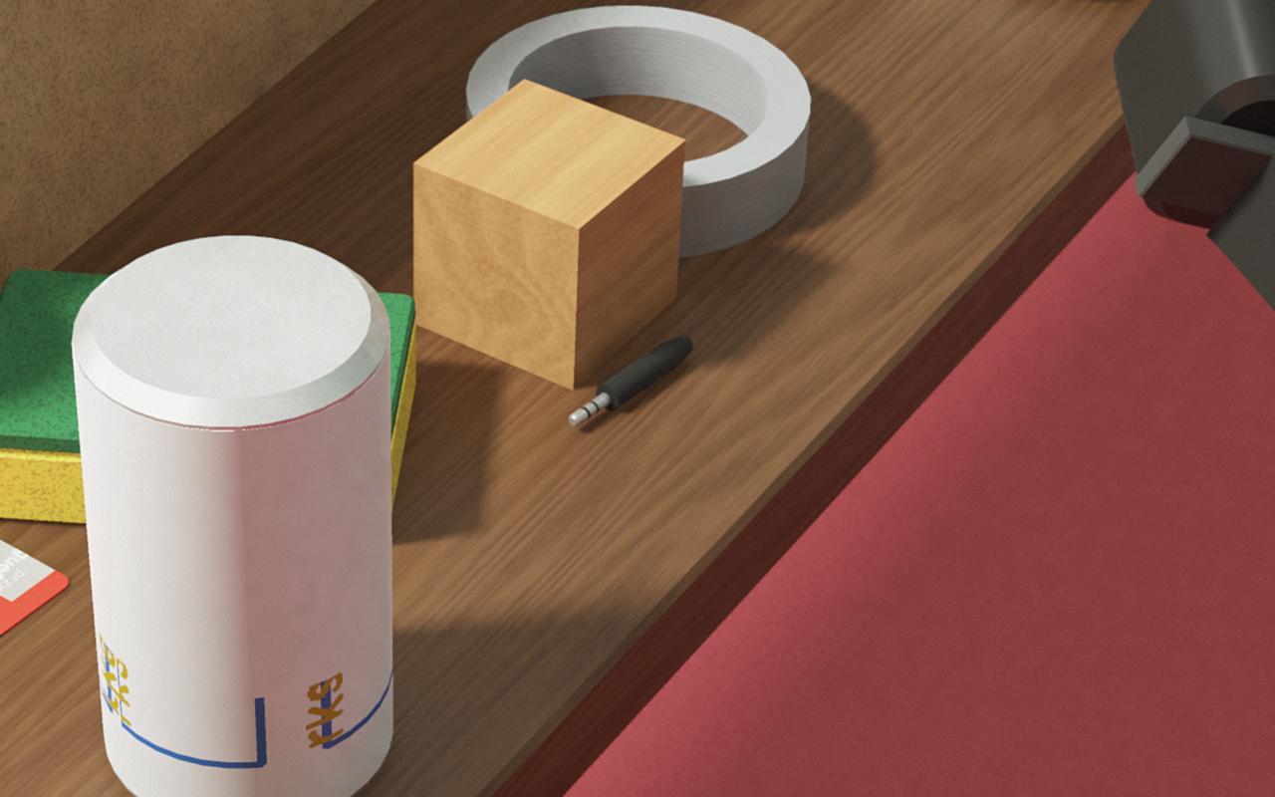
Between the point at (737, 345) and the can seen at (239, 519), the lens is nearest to the can seen at (239, 519).
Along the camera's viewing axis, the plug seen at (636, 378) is 84.8 centimeters out.
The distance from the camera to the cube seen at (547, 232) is 82.9 centimeters.
